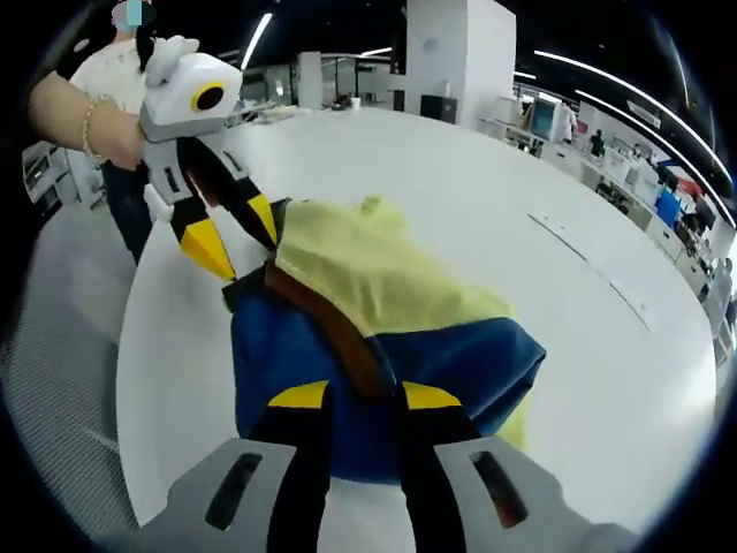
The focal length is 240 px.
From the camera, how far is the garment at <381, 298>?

Roughly 5.2in.

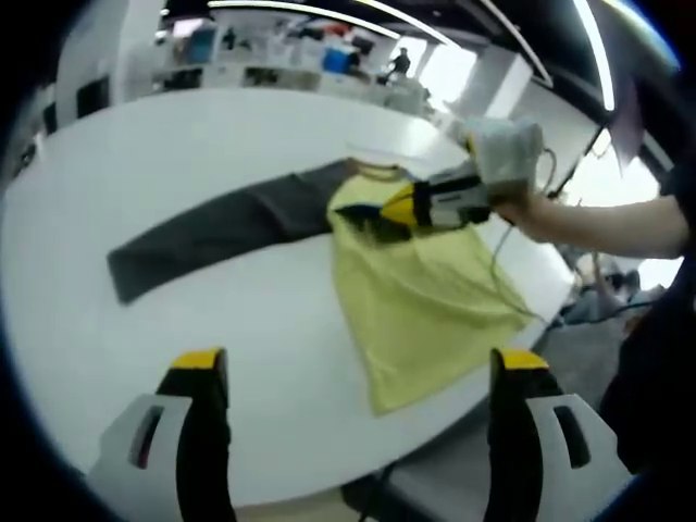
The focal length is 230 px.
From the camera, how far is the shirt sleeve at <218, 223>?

Roughly 10.2in.

